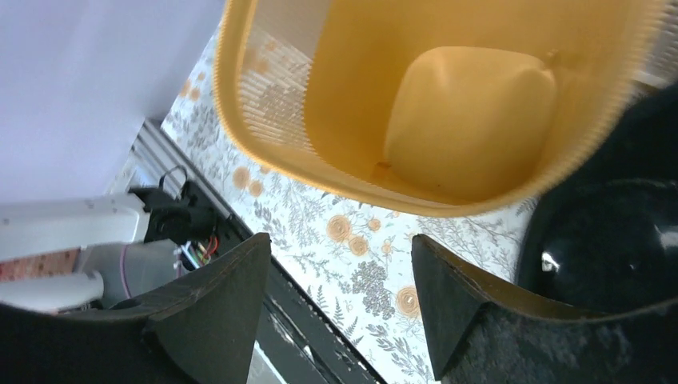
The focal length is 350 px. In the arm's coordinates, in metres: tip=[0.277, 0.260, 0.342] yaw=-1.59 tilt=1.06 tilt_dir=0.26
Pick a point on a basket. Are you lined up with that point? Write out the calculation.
Basket: at (307, 87)
Spot straight below the gripper: (458, 236)
Offset right in the picture ≈ -0.104 m
Offset up in the picture ≈ 0.141 m
Picture right, in the arm's axes = (cos(yaw), sin(yaw)) = (cos(-1.59), sin(-1.59)) = (-0.019, -1.000)
Picture up, in the arm's axes = (-sin(yaw), cos(yaw)) = (1.000, -0.019)
Move = offset right × picture right + offset up × picture up = -0.104 × (-0.019, -1.000) + 0.141 × (1.000, -0.019) = (0.143, 0.101) m
Target = tip + move = (0.277, 0.260) + (0.143, 0.101) = (0.420, 0.361) m
Distance to move = √(0.143² + 0.101²) = 0.175 m
Lined up (within 0.02 m)? 0.175 ≥ 0.02, so no
